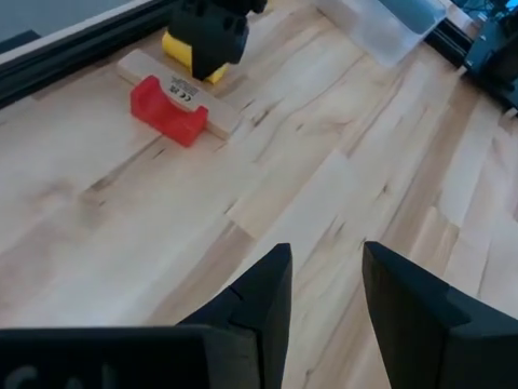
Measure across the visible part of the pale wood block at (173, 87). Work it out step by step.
Physical size: about 12.5 cm
Opposite edges: (123, 57), (235, 126)
Size in the image = sqrt((235 - 123)^2 + (126 - 57)^2) = 132 px
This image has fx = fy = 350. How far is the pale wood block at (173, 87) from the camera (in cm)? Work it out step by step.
Depth = focal length * physical size / size in the image = 350 * 12.5 / 132 = 33.1 cm
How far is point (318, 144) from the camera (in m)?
0.387
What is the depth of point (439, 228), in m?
0.398
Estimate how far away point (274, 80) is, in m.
0.405
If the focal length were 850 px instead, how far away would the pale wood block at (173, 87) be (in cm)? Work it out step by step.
Depth = focal length * physical size / size in the image = 850 * 12.5 / 132 = 80.5 cm
